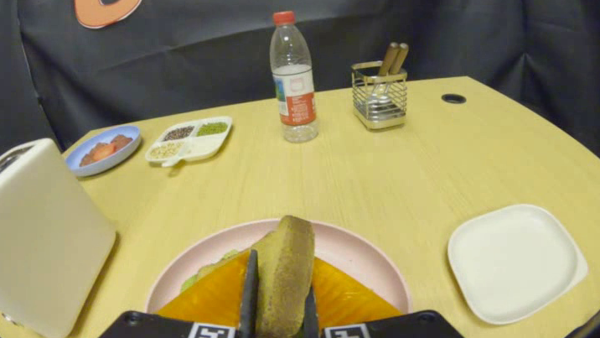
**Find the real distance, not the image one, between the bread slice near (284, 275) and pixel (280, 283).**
My estimate is 0.006m.

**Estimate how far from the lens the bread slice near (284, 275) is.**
0.105m.

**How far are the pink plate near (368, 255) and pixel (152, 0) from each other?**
Just about 0.843m.

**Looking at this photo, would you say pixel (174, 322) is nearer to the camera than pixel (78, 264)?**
yes

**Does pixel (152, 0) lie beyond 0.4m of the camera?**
yes

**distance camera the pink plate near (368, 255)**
The pink plate near (368, 255) sits about 0.216m away.

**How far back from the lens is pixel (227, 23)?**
It's 0.608m away.

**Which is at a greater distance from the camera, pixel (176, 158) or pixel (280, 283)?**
The farther one is pixel (176, 158).

